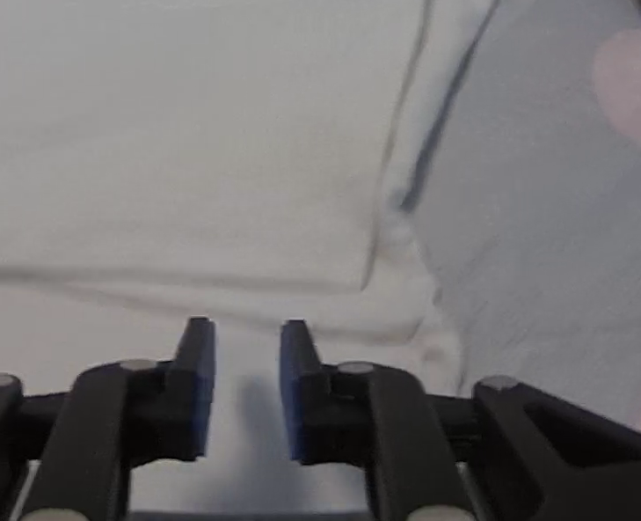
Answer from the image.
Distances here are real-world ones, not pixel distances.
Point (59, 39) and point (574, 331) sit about 23 centimeters from each other.
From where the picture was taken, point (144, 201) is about 22 centimeters away.
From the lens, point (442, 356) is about 20 centimeters away.
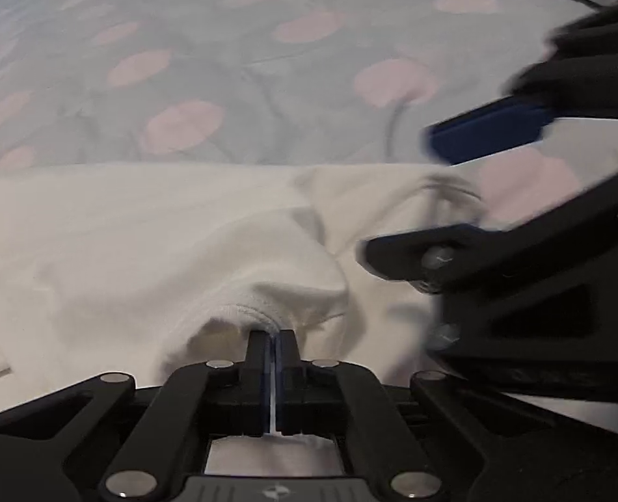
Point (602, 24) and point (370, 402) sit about 15 centimeters from each other.
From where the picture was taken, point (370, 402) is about 9 centimeters away.
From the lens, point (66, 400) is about 8 centimeters away.
